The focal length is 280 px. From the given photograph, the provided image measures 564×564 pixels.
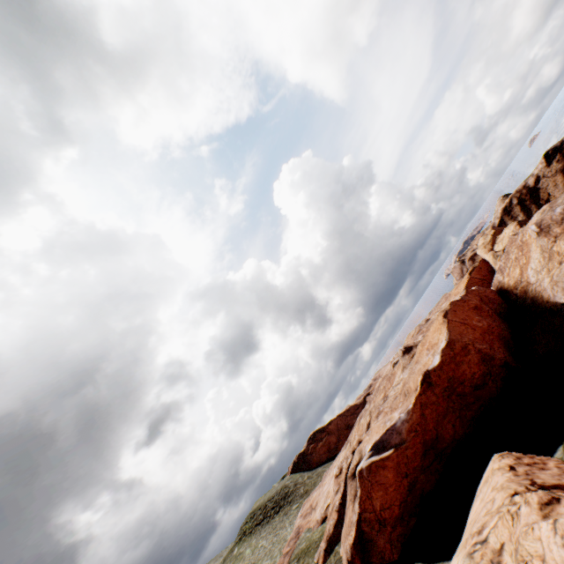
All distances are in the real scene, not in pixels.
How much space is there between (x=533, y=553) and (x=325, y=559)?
24906 millimetres

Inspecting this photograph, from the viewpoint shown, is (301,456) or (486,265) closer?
(486,265)

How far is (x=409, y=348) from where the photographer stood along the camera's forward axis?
4997 centimetres

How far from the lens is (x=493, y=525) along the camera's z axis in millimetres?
13141

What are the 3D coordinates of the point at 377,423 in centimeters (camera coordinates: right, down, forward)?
(1020, 1509, 3008)

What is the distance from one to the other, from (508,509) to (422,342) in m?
25.2

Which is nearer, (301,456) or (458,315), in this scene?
(458,315)

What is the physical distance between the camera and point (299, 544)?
1339 inches

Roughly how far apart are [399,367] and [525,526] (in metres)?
44.7

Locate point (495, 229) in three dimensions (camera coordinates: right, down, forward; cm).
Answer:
(4637, -1138, 6119)

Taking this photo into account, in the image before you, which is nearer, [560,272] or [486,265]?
[560,272]

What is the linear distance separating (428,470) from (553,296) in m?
22.3

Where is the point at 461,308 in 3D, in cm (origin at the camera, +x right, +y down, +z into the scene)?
(2216, 332, 3484)

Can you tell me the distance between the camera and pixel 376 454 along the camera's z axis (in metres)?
25.1

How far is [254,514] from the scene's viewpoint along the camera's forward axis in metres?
57.1

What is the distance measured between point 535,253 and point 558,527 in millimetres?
38029

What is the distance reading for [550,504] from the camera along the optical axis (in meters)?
11.6

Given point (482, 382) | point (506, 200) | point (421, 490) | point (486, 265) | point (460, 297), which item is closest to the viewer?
point (421, 490)

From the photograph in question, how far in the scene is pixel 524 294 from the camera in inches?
1508

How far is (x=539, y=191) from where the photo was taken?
57.8 m

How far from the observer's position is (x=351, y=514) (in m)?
24.6

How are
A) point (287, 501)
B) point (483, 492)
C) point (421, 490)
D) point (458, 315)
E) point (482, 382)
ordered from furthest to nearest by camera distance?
point (287, 501), point (458, 315), point (482, 382), point (421, 490), point (483, 492)

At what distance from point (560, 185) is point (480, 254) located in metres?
18.0
